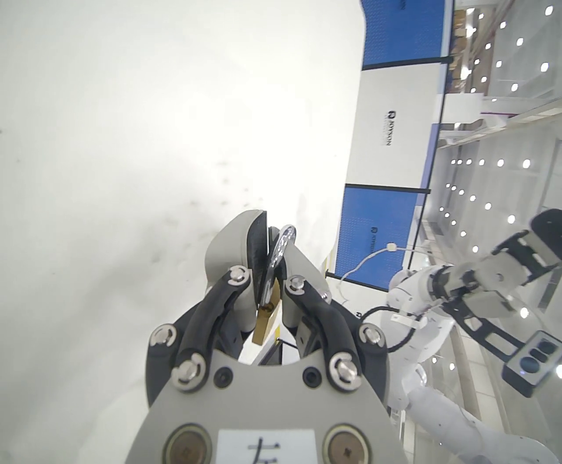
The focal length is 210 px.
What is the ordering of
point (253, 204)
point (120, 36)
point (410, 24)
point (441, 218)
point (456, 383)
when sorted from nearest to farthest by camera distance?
point (120, 36)
point (253, 204)
point (410, 24)
point (456, 383)
point (441, 218)

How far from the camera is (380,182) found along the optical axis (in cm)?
290.2

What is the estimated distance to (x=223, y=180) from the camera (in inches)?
6.58

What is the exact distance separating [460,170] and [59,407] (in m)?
7.807

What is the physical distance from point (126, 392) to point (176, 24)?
228mm

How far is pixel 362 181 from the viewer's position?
3042mm

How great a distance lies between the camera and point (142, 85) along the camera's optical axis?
101 mm

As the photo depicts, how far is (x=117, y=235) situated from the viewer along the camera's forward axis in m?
0.107

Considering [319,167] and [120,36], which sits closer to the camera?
[120,36]

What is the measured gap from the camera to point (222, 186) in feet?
0.553

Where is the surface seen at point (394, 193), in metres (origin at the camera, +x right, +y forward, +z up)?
(1.655, 2.826, 0.522)

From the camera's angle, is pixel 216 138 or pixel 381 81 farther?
pixel 381 81

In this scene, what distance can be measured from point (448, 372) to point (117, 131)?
6585 millimetres

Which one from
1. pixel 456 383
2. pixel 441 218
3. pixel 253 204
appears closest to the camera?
pixel 253 204

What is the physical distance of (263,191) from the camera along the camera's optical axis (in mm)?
225

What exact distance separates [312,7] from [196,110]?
0.776ft

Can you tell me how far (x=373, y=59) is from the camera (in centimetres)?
249.3

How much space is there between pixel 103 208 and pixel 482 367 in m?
7.223

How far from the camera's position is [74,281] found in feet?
0.308

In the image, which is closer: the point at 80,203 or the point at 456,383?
the point at 80,203

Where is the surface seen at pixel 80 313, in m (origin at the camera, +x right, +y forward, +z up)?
(-0.096, 0.098, -0.041)

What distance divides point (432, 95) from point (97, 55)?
330.2 cm

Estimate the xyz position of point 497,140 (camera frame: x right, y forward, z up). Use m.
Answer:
(6.227, 5.289, 2.547)
